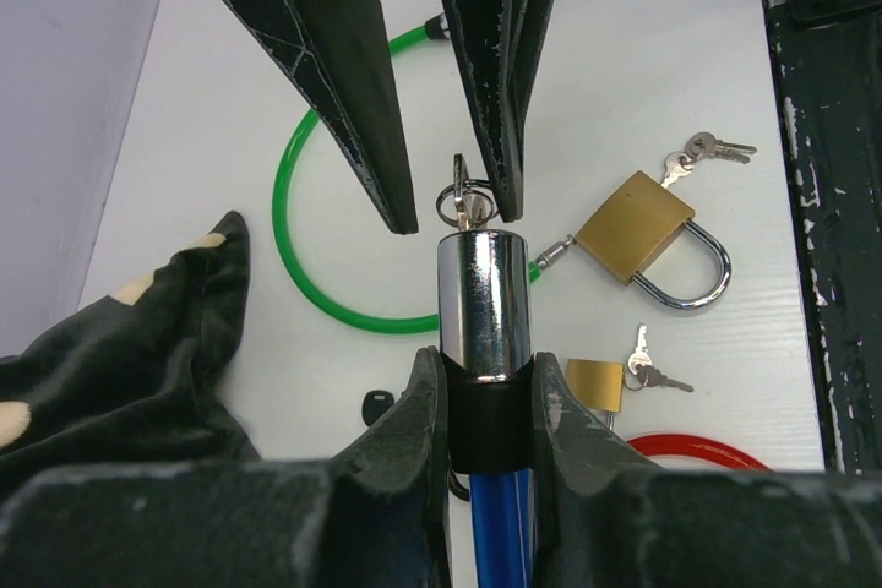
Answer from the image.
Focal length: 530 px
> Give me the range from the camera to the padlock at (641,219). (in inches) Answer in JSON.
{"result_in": 14.0}
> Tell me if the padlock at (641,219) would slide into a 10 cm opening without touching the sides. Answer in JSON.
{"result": true}
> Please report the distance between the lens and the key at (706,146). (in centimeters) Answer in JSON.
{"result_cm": 36.8}
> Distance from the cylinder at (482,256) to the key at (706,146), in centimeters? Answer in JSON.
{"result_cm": 29.4}
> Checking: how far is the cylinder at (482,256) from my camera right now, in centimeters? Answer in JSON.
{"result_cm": 13.2}
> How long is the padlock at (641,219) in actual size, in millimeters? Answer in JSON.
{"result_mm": 98}
